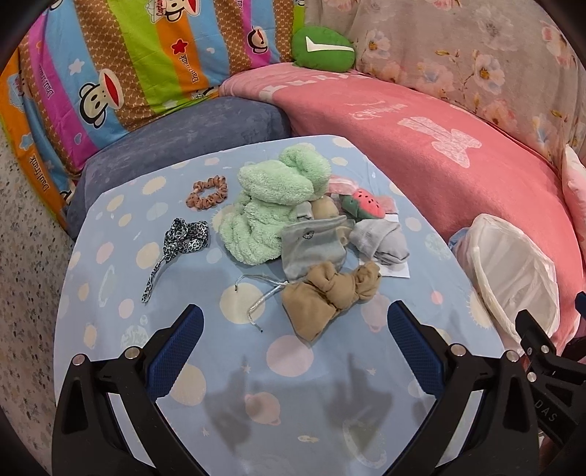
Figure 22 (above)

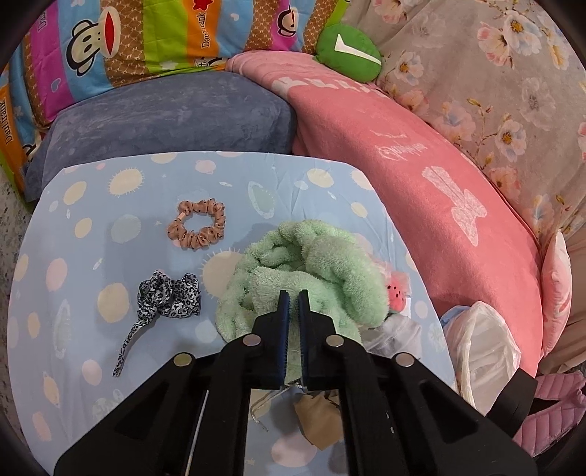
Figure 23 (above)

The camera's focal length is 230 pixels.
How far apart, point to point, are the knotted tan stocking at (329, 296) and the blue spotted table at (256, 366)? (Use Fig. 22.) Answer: Estimated: 0.106 m.
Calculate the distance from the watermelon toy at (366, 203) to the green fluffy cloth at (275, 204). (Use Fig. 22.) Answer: Roughly 0.137 m.
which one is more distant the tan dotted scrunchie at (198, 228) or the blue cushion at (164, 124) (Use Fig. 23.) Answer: Looks like the blue cushion.
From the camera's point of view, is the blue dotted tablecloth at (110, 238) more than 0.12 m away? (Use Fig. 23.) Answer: yep
